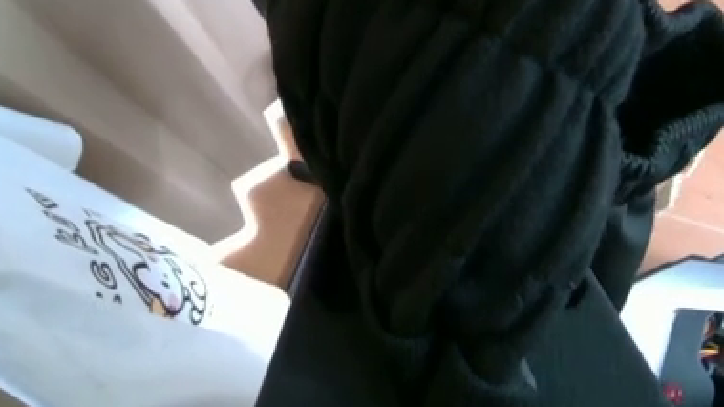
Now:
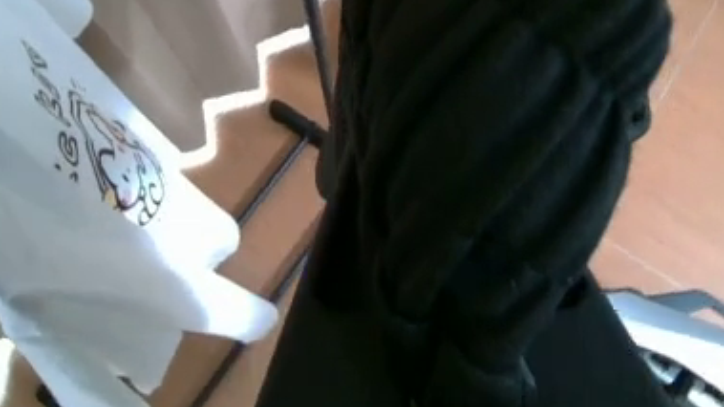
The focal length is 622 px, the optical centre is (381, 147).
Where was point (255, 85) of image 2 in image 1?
[274, 151]
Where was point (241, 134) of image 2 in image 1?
[272, 203]
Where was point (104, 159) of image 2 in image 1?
[139, 273]
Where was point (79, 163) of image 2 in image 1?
[117, 285]
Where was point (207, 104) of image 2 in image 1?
[235, 184]
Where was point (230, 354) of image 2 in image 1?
out of view
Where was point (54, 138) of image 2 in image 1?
[87, 269]
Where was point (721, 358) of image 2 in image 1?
out of view
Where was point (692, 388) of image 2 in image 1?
out of view
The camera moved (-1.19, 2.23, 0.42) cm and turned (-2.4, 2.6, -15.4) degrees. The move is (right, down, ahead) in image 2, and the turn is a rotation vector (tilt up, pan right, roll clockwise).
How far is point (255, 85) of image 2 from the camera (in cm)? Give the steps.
Match in image 1: (274, 151)
Lens distortion: small
With the camera's turn undone = (274, 151) rotated by (2.4, -2.6, 15.4) degrees = (251, 92)
Shift in y = 92 - 85 = 7 px, too small to triangulate
Depth ≈ 151.6 cm
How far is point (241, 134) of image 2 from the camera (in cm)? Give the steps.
Match in image 1: (272, 203)
Lens distortion: small
With the camera's turn undone = (272, 203) rotated by (2.4, -2.6, 15.4) degrees = (236, 143)
Shift in y = 143 - 134 = 9 px, too small to triangulate
Depth ≈ 147.6 cm
